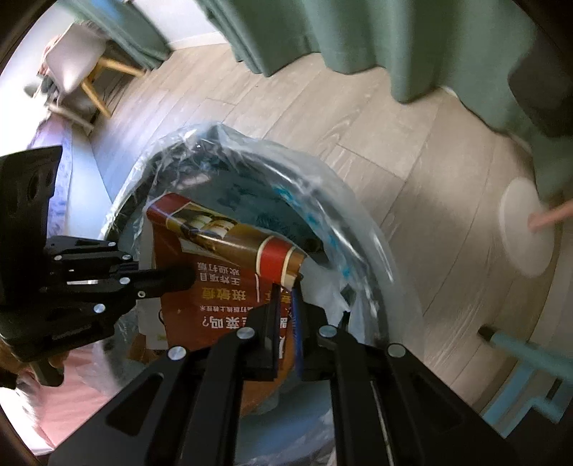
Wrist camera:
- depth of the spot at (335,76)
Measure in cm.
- It's about 46.8 centimeters away.
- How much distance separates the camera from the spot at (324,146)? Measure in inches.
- Somewhere near 17.5 inches.
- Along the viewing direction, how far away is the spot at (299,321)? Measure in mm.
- 89 millimeters or so.
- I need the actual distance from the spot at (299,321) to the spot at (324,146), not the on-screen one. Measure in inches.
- Close to 17.0 inches.
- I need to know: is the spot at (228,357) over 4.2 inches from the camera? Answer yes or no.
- No
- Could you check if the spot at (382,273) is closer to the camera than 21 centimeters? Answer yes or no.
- Yes
